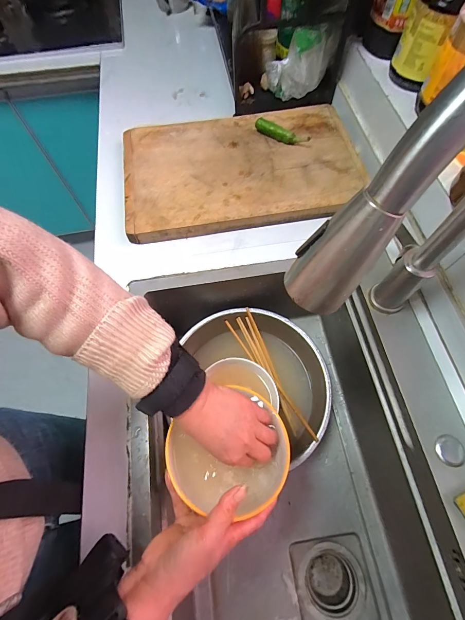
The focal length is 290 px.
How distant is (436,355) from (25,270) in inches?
20.79

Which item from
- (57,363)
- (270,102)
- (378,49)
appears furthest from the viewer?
(57,363)

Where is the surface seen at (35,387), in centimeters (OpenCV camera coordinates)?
(-87.6, 34.4, 130.9)

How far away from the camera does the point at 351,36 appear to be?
0.605 meters

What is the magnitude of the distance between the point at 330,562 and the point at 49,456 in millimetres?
532

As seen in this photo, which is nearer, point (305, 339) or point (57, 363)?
point (305, 339)

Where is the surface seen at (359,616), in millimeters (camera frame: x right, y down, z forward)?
(207, 500, 481)

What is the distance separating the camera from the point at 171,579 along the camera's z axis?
10.34 inches

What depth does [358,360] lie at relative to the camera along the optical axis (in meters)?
0.618

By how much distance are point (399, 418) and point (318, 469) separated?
0.209 m

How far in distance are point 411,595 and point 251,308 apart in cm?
54.8

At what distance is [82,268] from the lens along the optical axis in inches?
9.60

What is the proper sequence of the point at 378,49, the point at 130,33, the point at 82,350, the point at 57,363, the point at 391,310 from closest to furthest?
the point at 82,350 < the point at 391,310 < the point at 378,49 < the point at 130,33 < the point at 57,363

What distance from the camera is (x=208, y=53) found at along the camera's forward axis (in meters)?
0.877

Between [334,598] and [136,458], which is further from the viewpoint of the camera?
[334,598]

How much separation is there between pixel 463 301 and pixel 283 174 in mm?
371

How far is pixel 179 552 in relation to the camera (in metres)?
0.271

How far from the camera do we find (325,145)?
0.602m

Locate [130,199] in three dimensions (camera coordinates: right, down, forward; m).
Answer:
(-0.185, -0.200, 0.535)

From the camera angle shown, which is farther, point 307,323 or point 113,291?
point 307,323

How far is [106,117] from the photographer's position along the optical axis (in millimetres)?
901

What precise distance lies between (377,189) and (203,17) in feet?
3.573

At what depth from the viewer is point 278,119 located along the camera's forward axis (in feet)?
2.103
